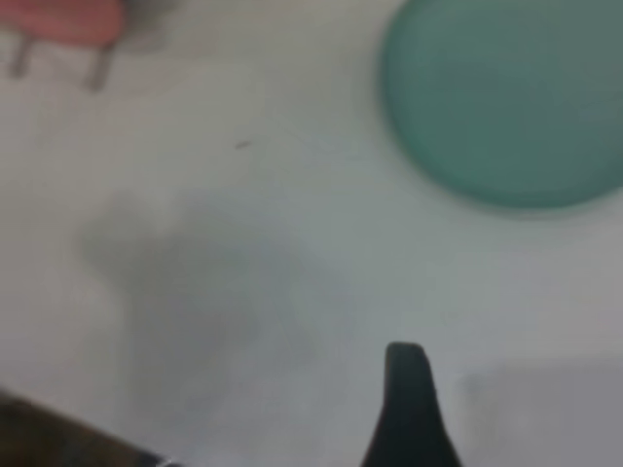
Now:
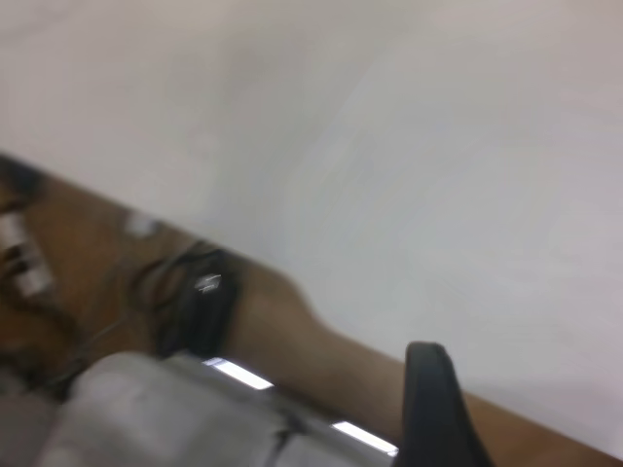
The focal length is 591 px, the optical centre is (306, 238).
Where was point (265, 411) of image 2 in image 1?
out of view
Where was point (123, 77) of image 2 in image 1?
[36, 254]
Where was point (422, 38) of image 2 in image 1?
[349, 203]
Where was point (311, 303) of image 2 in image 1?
out of view
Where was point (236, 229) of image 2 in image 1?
[162, 429]
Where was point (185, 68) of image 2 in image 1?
[101, 242]
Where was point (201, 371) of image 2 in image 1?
out of view
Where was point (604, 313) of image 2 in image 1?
out of view
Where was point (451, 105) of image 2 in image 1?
[385, 278]
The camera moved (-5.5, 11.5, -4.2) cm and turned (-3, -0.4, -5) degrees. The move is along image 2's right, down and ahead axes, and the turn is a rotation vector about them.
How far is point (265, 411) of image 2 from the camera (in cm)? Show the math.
Same point in image 1: out of view, so can't triangulate
Depth by eye ≈ 89.3 cm
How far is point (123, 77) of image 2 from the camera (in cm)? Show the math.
Same point in image 1: (36, 254)
Lens distortion: small
Corrected for the turn = (36, 254) rotated by (3, 0.4, 5) degrees = (42, 200)
Parallax in y = 200 - 77 = 123 px
Pixels from centre = 200 - 238 = -38 px
Depth = (focal length × move down - pixels from centre × move ahead) / parallax = (591 × 11.5 - (-38) × (-4.2)) / 123 = (6796.5 - 159.6) / 123 = 6636.9 / 123 = 54.0 cm
